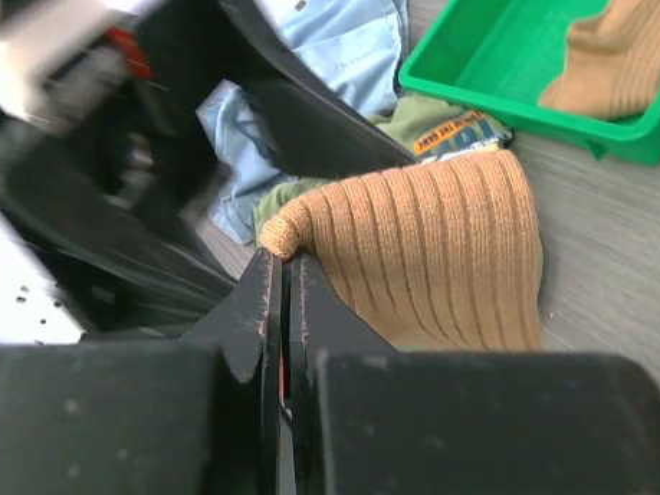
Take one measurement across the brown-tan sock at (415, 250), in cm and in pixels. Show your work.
Physical size ≈ 7.0 cm
Edges: (271, 250), (539, 250)
Size in pixels = 539 − 271 = 268 px
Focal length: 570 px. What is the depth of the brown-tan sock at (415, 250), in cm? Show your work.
Distance from the camera = focal length × physical size / size in pixels = 570 × 7.0 / 268 = 14.9 cm
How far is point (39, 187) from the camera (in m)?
0.16
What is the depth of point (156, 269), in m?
0.17
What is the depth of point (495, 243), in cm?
14.3
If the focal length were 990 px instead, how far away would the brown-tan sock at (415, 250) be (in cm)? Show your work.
Distance from the camera = focal length × physical size / size in pixels = 990 × 7.0 / 268 = 25.9 cm
